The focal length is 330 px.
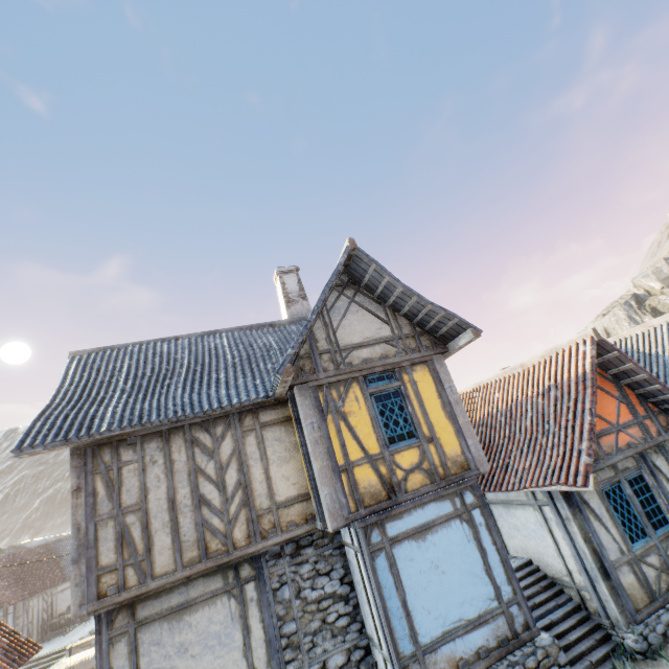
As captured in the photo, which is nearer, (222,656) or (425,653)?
(425,653)

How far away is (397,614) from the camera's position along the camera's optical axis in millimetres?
6203

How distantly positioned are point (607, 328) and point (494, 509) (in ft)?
151

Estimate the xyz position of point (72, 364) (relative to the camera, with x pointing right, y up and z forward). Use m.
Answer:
(-7.11, -0.81, 9.09)

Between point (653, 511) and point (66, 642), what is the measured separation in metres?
30.8

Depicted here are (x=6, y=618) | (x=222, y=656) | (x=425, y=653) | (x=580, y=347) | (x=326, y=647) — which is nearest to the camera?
(x=425, y=653)

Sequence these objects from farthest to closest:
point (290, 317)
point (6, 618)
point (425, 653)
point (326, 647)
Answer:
point (6, 618) → point (290, 317) → point (326, 647) → point (425, 653)

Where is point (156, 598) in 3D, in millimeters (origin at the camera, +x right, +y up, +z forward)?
(-3547, -5252, 6656)

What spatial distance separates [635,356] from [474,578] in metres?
9.41

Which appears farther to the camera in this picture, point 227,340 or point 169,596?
point 227,340

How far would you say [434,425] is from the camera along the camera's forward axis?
316 inches

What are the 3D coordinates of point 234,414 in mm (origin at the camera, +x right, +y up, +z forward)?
(-2347, -1880, 7863)

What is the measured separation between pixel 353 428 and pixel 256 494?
8.42 ft

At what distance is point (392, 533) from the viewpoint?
6.75m

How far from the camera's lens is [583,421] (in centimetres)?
758

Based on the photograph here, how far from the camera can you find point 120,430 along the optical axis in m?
6.82

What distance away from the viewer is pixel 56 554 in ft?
90.7

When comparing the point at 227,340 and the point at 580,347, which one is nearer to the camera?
the point at 580,347

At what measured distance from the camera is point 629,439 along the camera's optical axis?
326 inches

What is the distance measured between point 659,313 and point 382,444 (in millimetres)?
46860

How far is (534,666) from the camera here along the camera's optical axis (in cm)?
614

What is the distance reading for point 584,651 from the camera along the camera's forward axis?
687 centimetres

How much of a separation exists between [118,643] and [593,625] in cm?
974
